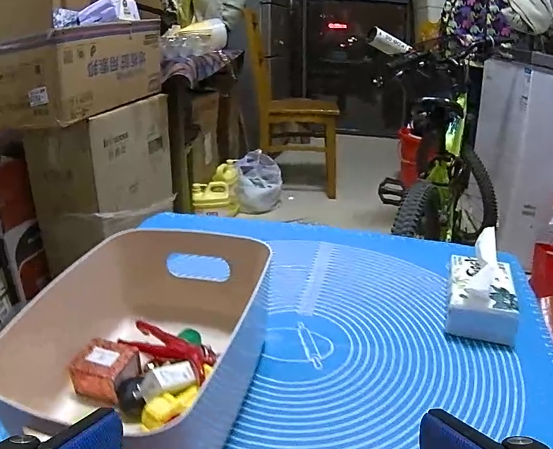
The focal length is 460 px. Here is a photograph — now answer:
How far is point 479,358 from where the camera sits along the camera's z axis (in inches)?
19.85

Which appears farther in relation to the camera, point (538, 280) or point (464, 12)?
point (464, 12)

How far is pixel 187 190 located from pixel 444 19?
148.8 centimetres

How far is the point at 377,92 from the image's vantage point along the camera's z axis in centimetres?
326.7

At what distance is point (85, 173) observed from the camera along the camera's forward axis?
112.0 cm

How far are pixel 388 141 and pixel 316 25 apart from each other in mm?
985

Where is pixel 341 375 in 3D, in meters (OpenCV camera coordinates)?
(0.071, 0.162, 0.481)

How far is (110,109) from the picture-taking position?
1143 millimetres

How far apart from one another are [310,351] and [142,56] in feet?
3.443

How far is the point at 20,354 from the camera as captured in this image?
1.218 ft

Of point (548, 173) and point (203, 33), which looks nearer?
point (548, 173)

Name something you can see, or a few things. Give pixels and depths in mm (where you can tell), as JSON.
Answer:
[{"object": "blue mat", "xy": [344, 405], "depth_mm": 440}, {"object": "bicycle", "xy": [443, 168], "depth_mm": 1198}, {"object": "beige bin", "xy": [244, 318], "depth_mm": 380}, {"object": "yellow toy", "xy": [167, 408]}, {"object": "chair", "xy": [300, 125]}, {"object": "tissue box", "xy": [484, 299], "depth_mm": 524}]

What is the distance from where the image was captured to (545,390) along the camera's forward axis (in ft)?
1.461

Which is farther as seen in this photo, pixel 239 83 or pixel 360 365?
pixel 239 83

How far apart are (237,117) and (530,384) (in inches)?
75.55

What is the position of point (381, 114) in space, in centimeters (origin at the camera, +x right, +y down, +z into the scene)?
(76.2, -82.5, 332.2)

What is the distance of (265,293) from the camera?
0.461 meters

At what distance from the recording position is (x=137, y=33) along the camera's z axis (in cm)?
119.5
